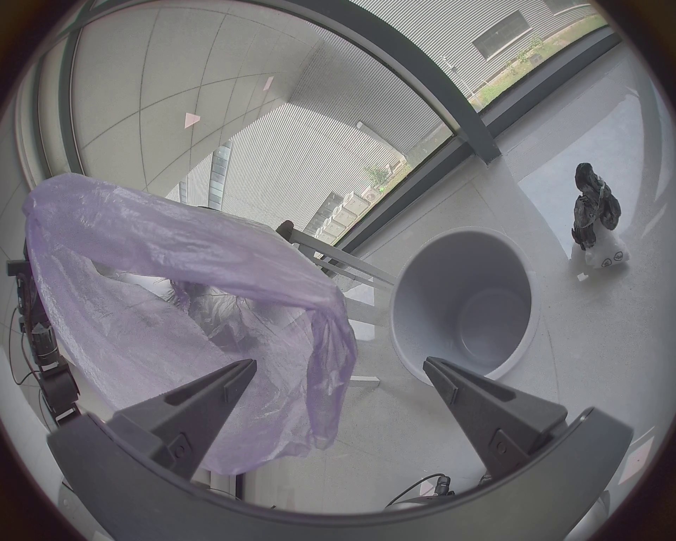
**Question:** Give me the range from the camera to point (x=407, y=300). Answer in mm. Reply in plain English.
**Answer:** In camera coordinates, point (x=407, y=300) has a depth of 321 millimeters.

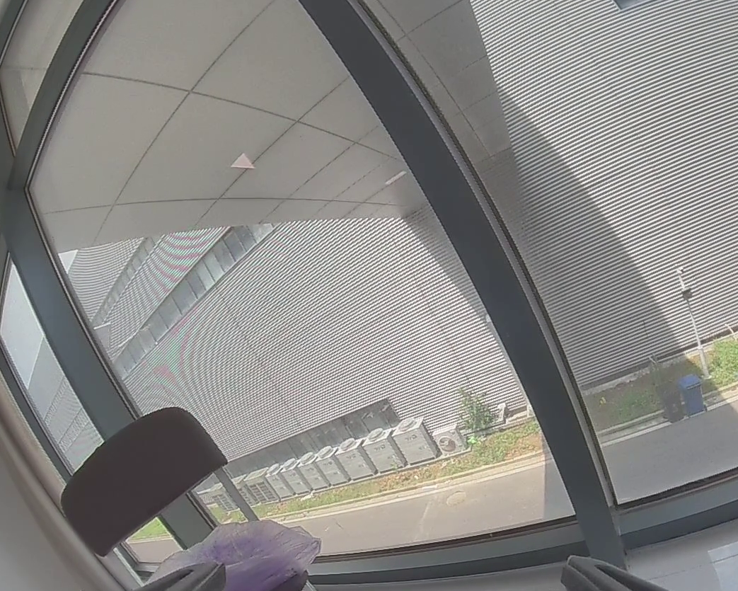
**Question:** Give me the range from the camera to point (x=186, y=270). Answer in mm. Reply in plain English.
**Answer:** In camera coordinates, point (x=186, y=270) has a depth of 1002 millimeters.

